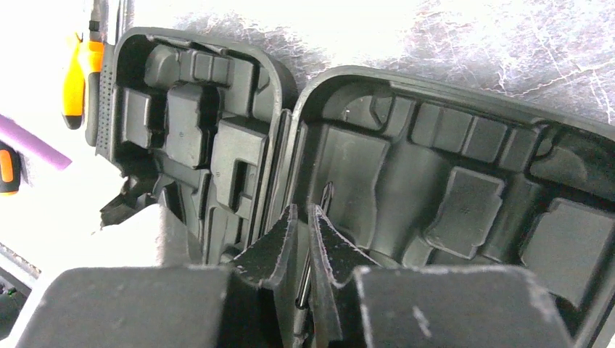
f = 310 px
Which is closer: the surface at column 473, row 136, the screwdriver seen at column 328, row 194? the surface at column 473, row 136
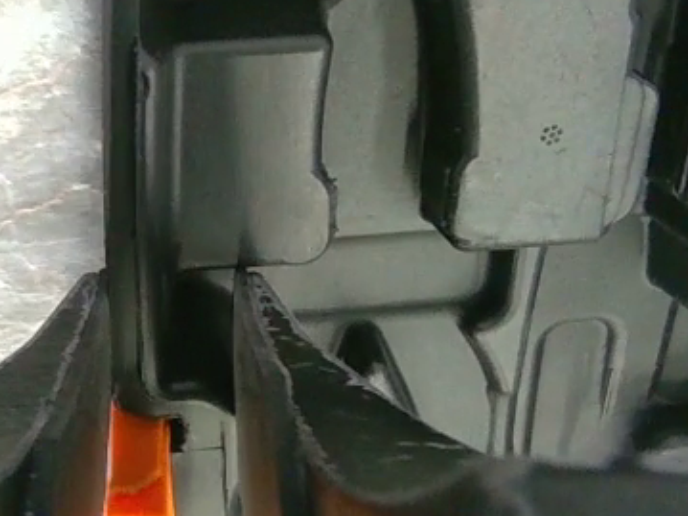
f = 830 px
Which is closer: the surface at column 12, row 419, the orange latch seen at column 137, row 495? the surface at column 12, row 419
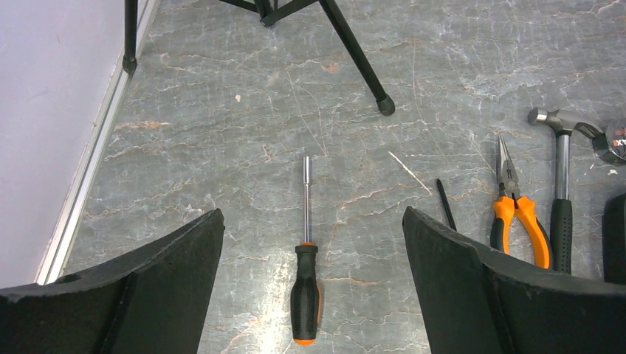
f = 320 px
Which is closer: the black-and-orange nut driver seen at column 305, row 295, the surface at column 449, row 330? the surface at column 449, row 330
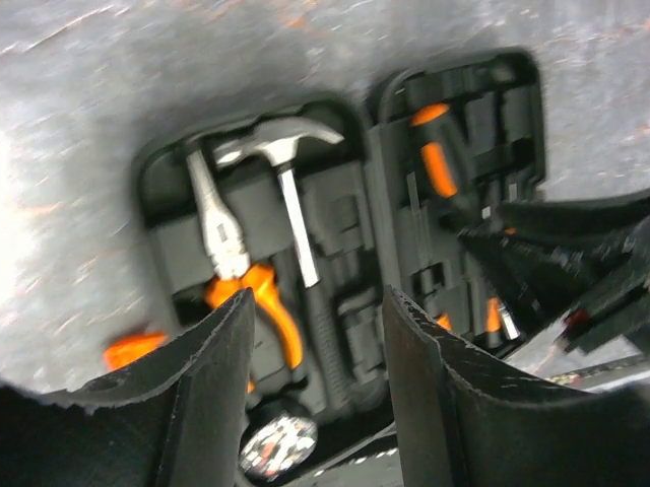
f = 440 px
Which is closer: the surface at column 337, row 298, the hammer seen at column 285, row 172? the hammer seen at column 285, row 172
